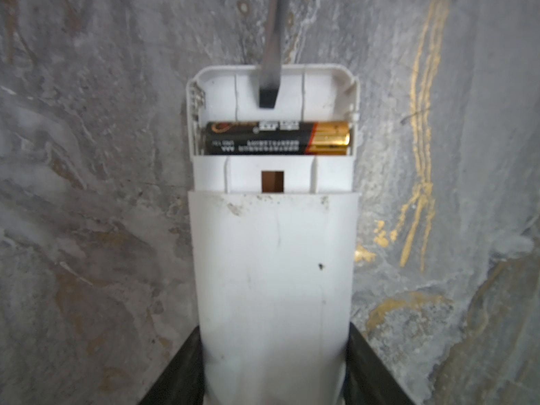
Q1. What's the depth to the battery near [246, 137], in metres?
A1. 0.069 m

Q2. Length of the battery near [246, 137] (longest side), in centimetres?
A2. 4.4 cm

